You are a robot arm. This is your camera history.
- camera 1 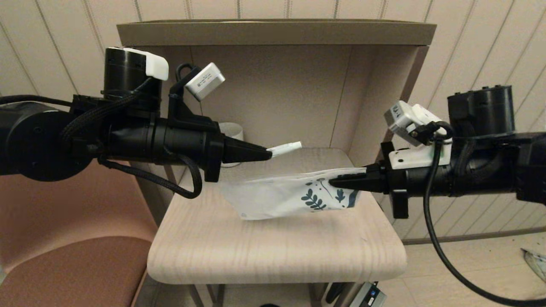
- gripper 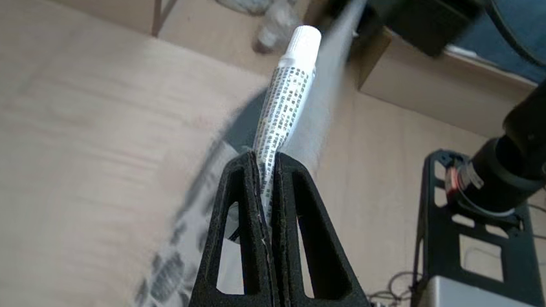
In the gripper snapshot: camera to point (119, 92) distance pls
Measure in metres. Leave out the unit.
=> 0.35
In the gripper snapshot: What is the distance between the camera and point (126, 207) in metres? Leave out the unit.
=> 0.29
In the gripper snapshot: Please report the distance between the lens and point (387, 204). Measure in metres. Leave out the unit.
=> 1.41
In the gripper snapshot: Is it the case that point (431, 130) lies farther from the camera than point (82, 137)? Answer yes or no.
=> yes
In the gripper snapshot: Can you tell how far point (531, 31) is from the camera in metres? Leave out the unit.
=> 1.34
